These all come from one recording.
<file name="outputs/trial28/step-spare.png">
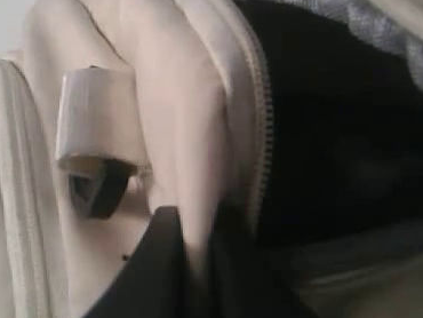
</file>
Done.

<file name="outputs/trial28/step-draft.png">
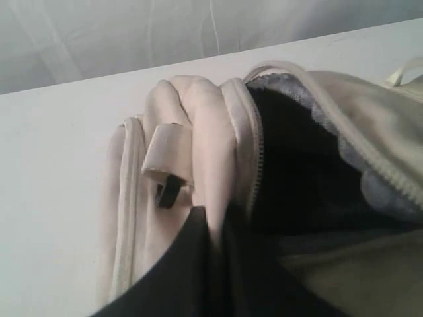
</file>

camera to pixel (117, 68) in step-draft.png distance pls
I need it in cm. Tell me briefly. Looking through the camera, pixel (117, 68) in step-draft.png is about 73.2cm away.
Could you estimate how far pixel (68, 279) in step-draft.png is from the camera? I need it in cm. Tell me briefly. Relative to the camera, pixel (68, 279) in step-draft.png sits at a depth of 34.6cm.
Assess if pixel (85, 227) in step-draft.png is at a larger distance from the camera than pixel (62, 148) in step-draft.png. no
